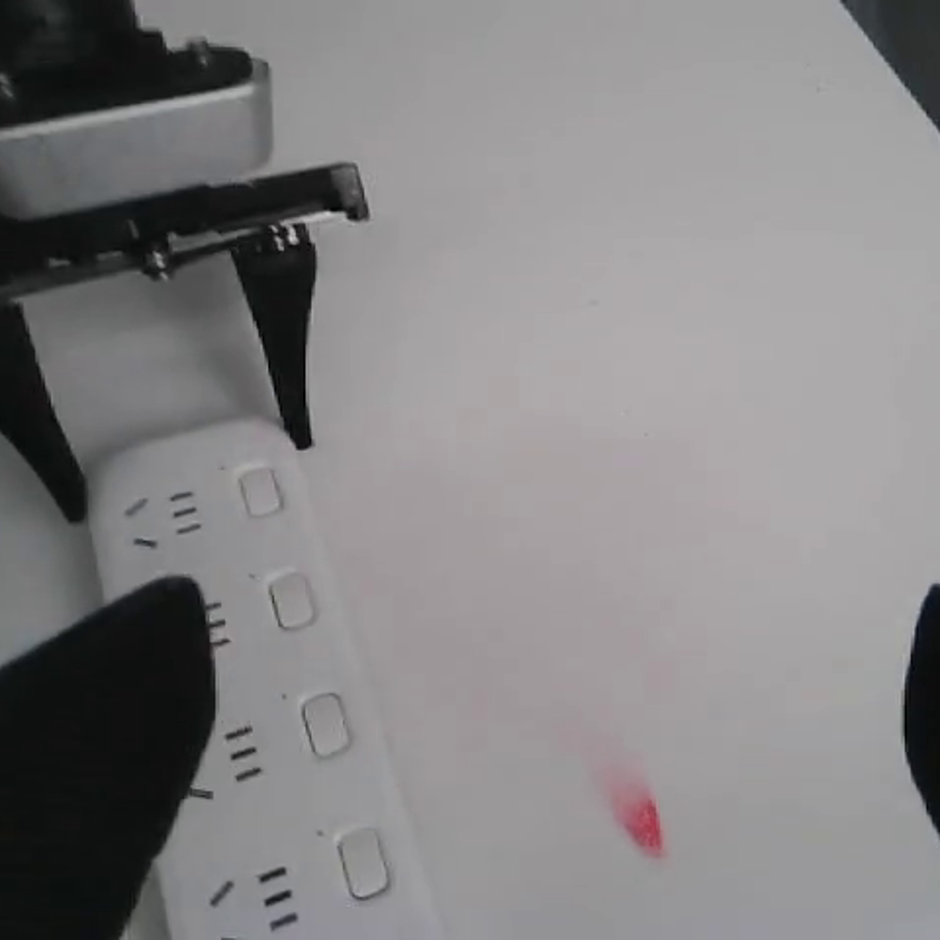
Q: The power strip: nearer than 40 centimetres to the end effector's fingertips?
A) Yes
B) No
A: A) Yes
